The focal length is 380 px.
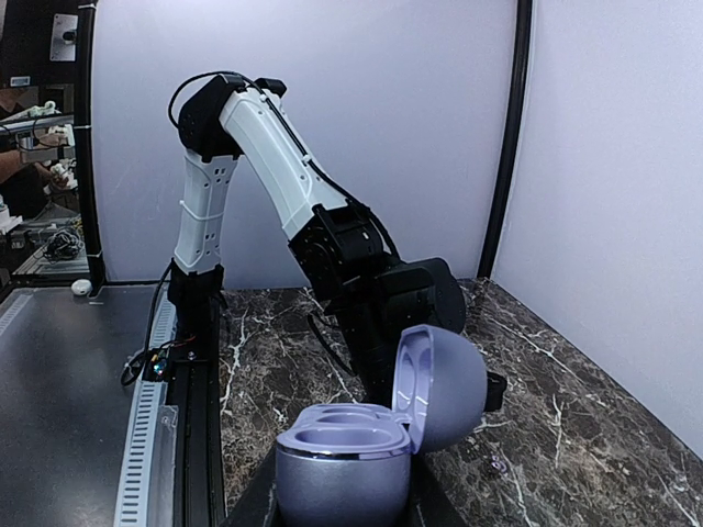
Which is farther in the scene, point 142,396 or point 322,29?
point 322,29

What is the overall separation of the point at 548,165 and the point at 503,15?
41.3 centimetres

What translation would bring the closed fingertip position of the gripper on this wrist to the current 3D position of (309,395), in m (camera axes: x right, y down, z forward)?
(-0.048, 0.142, 0.438)

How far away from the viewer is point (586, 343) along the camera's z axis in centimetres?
69.0

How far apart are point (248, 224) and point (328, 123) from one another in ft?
0.921

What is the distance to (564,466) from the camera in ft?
1.339

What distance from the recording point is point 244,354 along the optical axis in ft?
1.987

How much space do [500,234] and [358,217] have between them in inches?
29.88

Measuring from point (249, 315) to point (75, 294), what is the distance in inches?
16.51

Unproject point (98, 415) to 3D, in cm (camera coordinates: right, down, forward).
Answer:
(-33.9, 21.1, 42.1)

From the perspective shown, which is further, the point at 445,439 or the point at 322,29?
the point at 322,29

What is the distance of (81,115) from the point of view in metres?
0.599

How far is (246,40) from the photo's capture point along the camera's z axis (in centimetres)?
65.5

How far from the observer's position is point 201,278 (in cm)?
56.8

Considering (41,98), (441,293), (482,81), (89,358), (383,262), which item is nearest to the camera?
(441,293)

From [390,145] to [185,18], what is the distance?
1.752 ft

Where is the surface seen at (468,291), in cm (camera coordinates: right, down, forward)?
(32.0, 6.8, 91.0)

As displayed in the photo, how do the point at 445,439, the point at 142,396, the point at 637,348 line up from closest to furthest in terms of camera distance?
the point at 445,439
the point at 142,396
the point at 637,348

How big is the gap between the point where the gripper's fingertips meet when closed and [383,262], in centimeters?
28.8

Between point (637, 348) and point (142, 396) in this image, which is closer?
point (142, 396)

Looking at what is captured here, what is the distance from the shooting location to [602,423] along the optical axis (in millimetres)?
478

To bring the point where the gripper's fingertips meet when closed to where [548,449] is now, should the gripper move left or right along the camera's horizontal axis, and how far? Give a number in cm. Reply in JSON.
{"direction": "right", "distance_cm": 29.7}

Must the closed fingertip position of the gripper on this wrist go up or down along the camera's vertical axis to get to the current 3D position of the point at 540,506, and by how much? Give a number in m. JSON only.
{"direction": "down", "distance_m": 0.247}

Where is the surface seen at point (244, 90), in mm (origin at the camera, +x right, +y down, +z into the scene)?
(-108, -193, 380)

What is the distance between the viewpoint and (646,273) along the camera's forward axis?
1.792 feet

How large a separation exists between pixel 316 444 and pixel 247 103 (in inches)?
14.86

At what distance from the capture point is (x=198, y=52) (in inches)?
25.09
